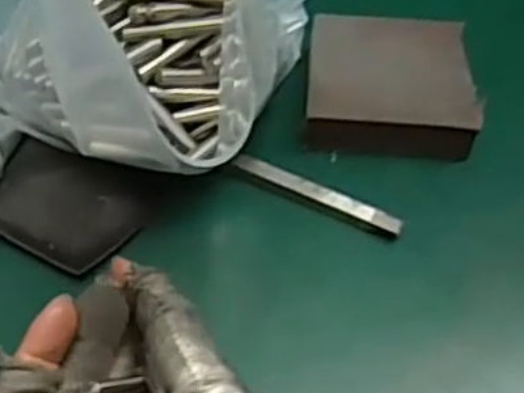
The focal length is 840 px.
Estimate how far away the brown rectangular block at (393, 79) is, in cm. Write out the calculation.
Edge pixels: (306, 100), (483, 101)
Actual size ~ 8.8 cm
Size in the image = sqrt((483 - 306)**2 + (101 - 100)**2) = 177 px
Depth = focal length * actual size / size in the image = 840 * 8.8 / 177 = 41.8 cm
